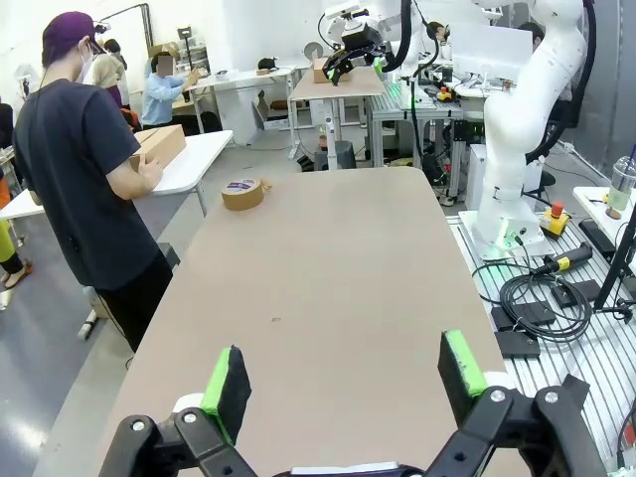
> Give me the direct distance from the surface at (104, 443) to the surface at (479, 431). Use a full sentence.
Taking depth into account, the surface at (104, 443) and the surface at (479, 431) are 0.539m apart.
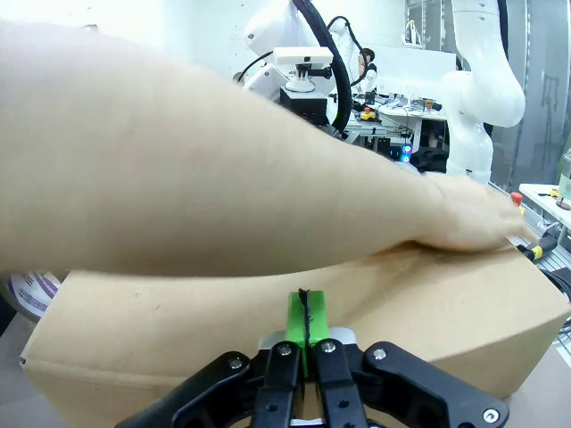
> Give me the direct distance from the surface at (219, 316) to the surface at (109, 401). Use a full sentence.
Taking depth into account, the surface at (219, 316) and the surface at (109, 401) are 0.079m apart.
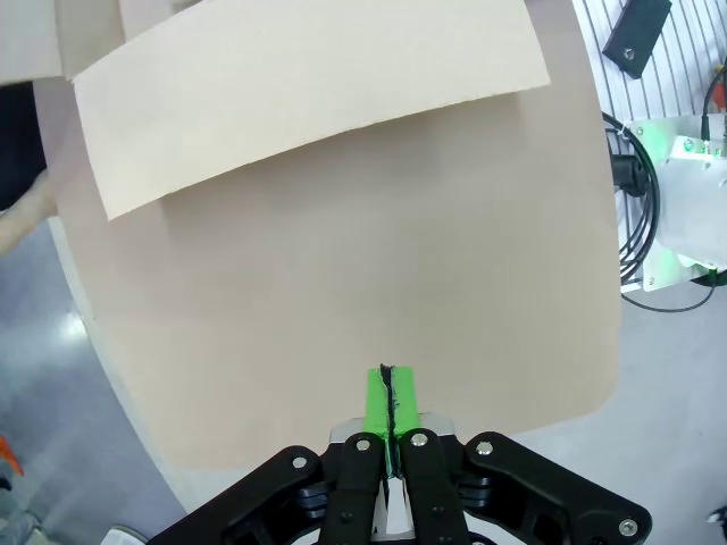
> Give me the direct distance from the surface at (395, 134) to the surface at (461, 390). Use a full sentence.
Taking depth into account, the surface at (395, 134) and the surface at (461, 390) are 0.262m apart.
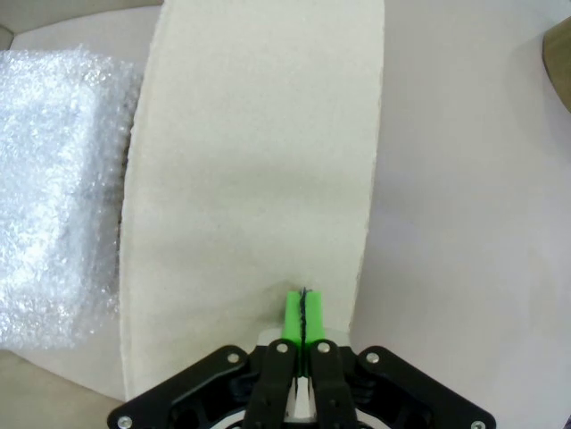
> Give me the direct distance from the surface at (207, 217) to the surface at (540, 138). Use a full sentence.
Taking depth into account, the surface at (207, 217) and the surface at (540, 138) are 0.279m apart.
